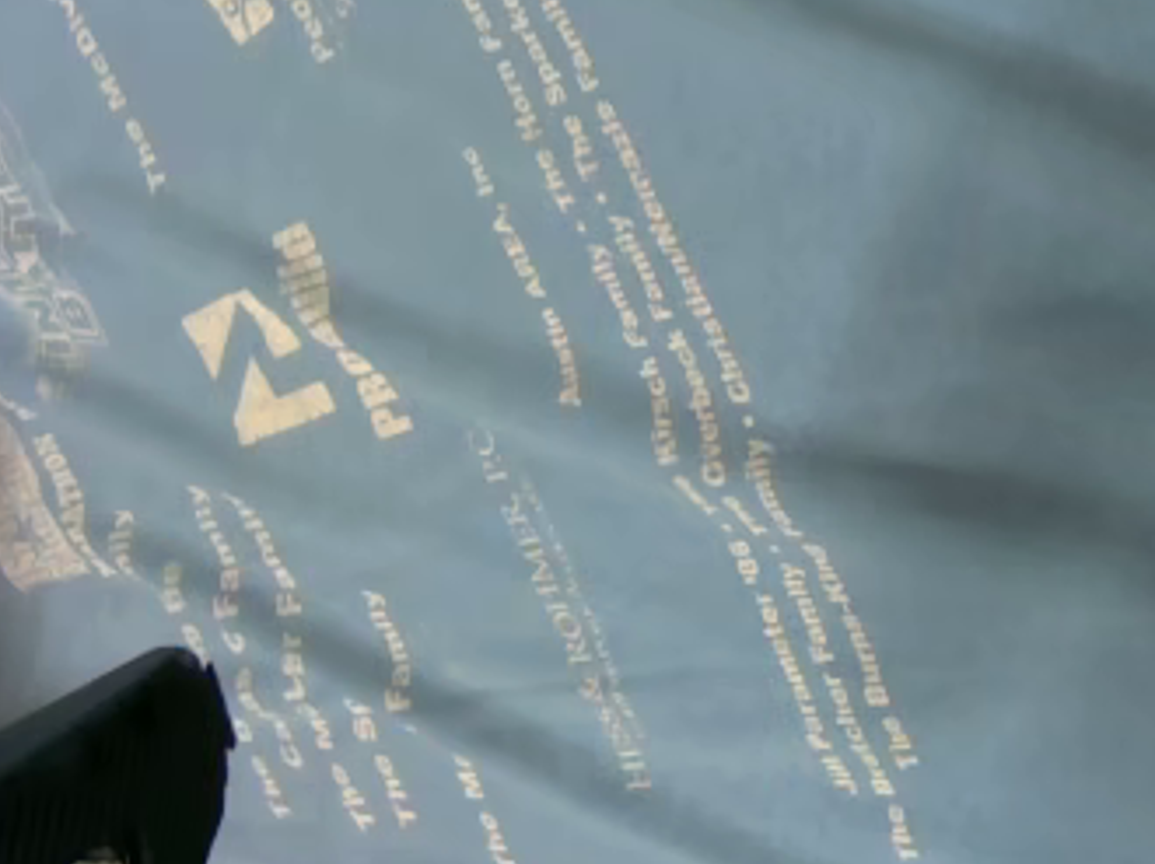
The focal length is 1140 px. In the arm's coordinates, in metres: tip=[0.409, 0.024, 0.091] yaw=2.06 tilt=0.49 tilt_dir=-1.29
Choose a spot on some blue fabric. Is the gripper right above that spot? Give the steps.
Blue fabric: at (939, 264)
Going straight down, the gripper lands at: (1050, 338)
Gap right in the image ≈ -0.019 m
Gap up in the image ≈ 0.009 m
Image right, in the arm's axes = (cos(yaw), sin(yaw)) = (cos(2.06), sin(2.06)) = (-0.470, 0.883)
Image up, in the arm's axes = (-sin(yaw), cos(yaw)) = (-0.883, -0.470)
Move = gap right × image right + gap up × image up = -0.019 × (-0.470, 0.883) + 0.009 × (-0.883, -0.470) = (0.001, -0.021) m
Target = tip + move = (0.409, 0.024) + (0.001, -0.021) = (0.410, 0.003) m
Length of the move = √(0.001² + (-0.021)²) = 0.021 m
Lined up (within 0.02 m)? 0.021 ≥ 0.02, so no
